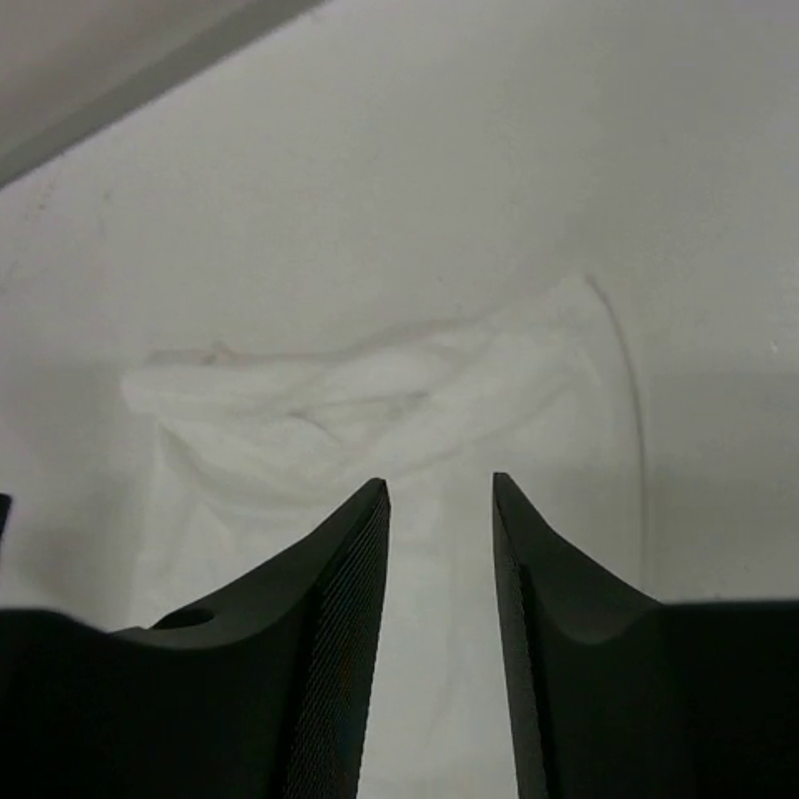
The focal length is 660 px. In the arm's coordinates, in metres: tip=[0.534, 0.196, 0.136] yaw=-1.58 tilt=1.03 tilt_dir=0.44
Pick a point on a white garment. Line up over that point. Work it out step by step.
White garment: pixel (521, 390)
Spot straight below the gripper: (621, 460)
Gap right in the picture ≈ -0.040 m
Gap up in the picture ≈ 0.027 m
Picture right, in the arm's axes = (cos(yaw), sin(yaw)) = (cos(-1.58), sin(-1.58)) = (-0.009, -1.000)
Picture up, in the arm's axes = (-sin(yaw), cos(yaw)) = (1.000, -0.009)
Move = gap right · picture right + gap up · picture up = -0.040 · (-0.009, -1.000) + 0.027 · (1.000, -0.009) = (0.027, 0.040) m
Goal = tip + move = (0.534, 0.196) + (0.027, 0.040) = (0.561, 0.236) m
Length of the move = √(0.027² + 0.040²) = 0.048 m
Lined up before the move (within 0.02 m)? 0.048 ≥ 0.02, so no
